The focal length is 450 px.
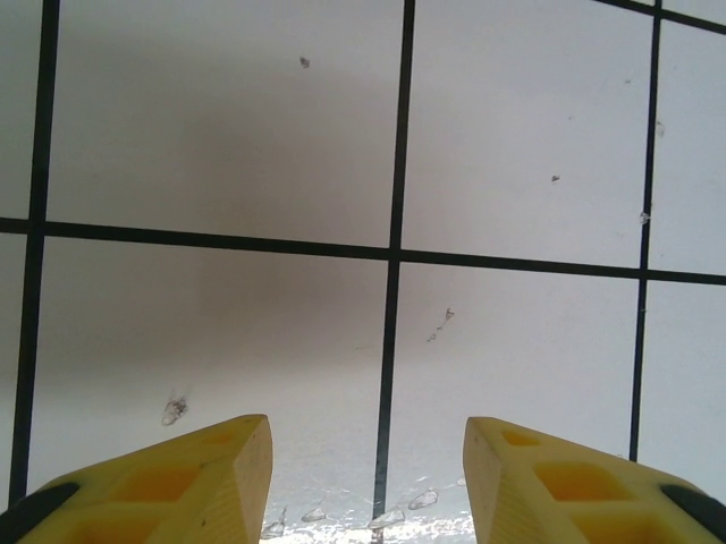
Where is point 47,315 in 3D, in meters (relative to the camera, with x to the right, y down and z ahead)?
(-0.083, 0.011, 0.118)

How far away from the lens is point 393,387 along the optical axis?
14.3 centimetres

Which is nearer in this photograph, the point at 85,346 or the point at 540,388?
the point at 85,346

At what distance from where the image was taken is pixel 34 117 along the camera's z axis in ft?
0.383

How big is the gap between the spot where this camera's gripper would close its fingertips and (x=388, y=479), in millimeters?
59

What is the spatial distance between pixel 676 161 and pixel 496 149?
7.9cm

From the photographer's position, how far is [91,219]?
0.395 ft

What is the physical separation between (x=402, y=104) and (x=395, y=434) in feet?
0.346

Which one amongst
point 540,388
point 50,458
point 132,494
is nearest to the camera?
point 132,494

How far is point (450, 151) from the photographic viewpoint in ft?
0.483

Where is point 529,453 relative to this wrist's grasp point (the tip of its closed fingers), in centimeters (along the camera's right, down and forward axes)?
(2.6, -0.5, -2.1)

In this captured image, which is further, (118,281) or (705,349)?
(705,349)

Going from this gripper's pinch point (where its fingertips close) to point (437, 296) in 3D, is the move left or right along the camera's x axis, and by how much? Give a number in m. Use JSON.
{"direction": "right", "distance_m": 0.023}

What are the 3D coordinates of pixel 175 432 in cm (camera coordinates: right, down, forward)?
(-5.3, 4.5, 12.6)

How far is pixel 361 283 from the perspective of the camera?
0.459ft

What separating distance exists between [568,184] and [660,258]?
50 mm

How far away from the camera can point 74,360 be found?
0.120m

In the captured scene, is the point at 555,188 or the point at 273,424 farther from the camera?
the point at 555,188

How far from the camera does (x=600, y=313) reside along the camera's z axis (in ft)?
0.535

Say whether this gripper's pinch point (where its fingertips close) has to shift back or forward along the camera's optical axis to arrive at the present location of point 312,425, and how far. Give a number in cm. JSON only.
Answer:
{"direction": "forward", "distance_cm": 4.3}

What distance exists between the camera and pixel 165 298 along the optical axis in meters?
0.125

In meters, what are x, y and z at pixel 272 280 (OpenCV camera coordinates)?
(-0.026, 0.002, 0.133)

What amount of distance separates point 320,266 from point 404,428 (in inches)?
2.31

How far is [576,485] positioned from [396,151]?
0.105m

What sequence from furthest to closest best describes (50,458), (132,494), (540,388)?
(540,388) → (50,458) → (132,494)

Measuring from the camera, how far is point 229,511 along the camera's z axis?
67mm

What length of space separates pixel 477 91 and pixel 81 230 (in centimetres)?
12.8
